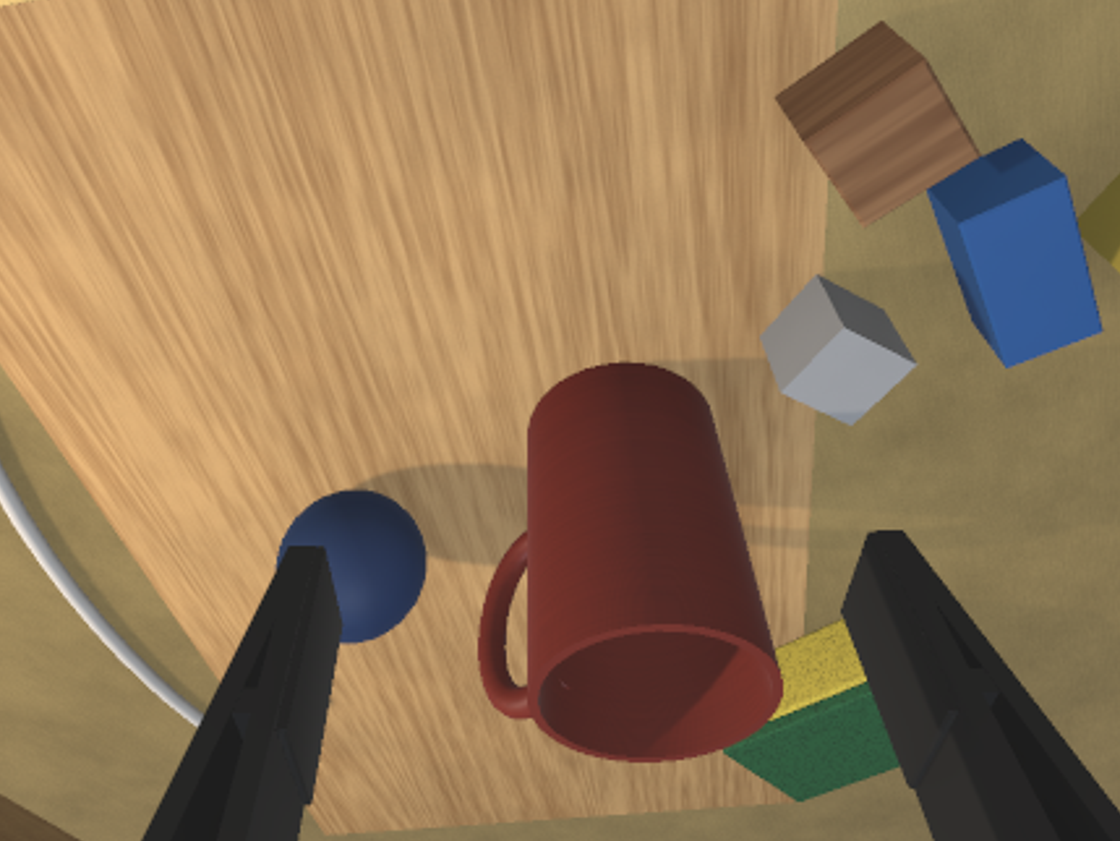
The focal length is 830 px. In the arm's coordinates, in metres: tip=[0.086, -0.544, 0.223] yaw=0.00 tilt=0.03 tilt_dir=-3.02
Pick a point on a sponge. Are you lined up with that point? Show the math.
Sponge: pixel (818, 722)
Going straight down, the gripper lands at: (558, 110)
Error right in the image ≈ 0.117 m
Error up in the image ≈ -0.268 m
Image right, in the arm's axes = (cos(yaw), sin(yaw)) = (cos(0.00), sin(0.00)) = (1.000, 0.000)
Image up, in the arm's axes = (-sin(yaw), cos(yaw)) = (0.000, 1.000)
Move = error right · image right + error up · image up = 0.117 · (1.000, 0.000) + (-0.268) · (0.000, 1.000) = (0.117, -0.268) m
Goal = tip + move = (0.086, -0.544) + (0.117, -0.268) = (0.203, -0.812) m
Length of the move = √(0.117² + (-0.268)²) = 0.292 m
Lined up (within 0.02 m)? 0.292 ≥ 0.02, so no
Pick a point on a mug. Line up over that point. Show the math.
Mug: pixel (630, 568)
Going straight down, the gripper lands at: (558, 110)
Error right in the image ≈ 0.018 m
Error up in the image ≈ -0.095 m
Image right, in the arm's axes = (cos(yaw), sin(yaw)) = (cos(0.00), sin(0.00)) = (1.000, 0.000)
Image up, in the arm's axes = (-sin(yaw), cos(yaw)) = (0.000, 1.000)
Move = error right · image right + error up · image up = 0.018 · (1.000, 0.000) + (-0.095) · (0.000, 1.000) = (0.018, -0.095) m
Goal = tip + move = (0.086, -0.544) + (0.018, -0.095) = (0.104, -0.639) m
Length of the move = √(0.018² + (-0.095)²) = 0.097 m
Lined up before the move (within 0.02 m)? 0.097 ≥ 0.02, so no
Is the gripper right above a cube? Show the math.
Cube: pixel (836, 351)
Going straight down, the gripper lands at: (558, 110)
Error right in the image ≈ 0.085 m
Error up in the image ≈ -0.066 m
Image right, in the arm's axes = (cos(yaw), sin(yaw)) = (cos(0.00), sin(0.00)) = (1.000, 0.000)
Image up, in the arm's axes = (-sin(yaw), cos(yaw)) = (0.000, 1.000)
Move = error right · image right + error up · image up = 0.085 · (1.000, 0.000) + (-0.066) · (0.000, 1.000) = (0.085, -0.066) m
Goal = tip + move = (0.086, -0.544) + (0.085, -0.066) = (0.171, -0.610) m
Length of the move = √(0.085² + (-0.066)²) = 0.108 m
Lined up (within 0.02 m)? 0.108 ≥ 0.02, so no
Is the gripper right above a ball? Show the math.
Ball: pixel (364, 557)
Going straight down, the gripper lands at: (558, 110)
Error right in the image ≈ -0.068 m
Error up in the image ≈ -0.148 m
Image right, in the arm's axes = (cos(yaw), sin(yaw)) = (cos(0.00), sin(0.00)) = (1.000, 0.000)
Image up, in the arm's axes = (-sin(yaw), cos(yaw)) = (0.000, 1.000)
Move = error right · image right + error up · image up = -0.068 · (1.000, 0.000) + (-0.148) · (0.000, 1.000) = (-0.068, -0.148) m
Goal = tip + move = (0.086, -0.544) + (-0.068, -0.148) = (0.018, -0.692) m
Length of the move = √((-0.068)² + (-0.148)²) = 0.163 m
Lined up (within 0.02 m)? 0.163 ≥ 0.02, so no
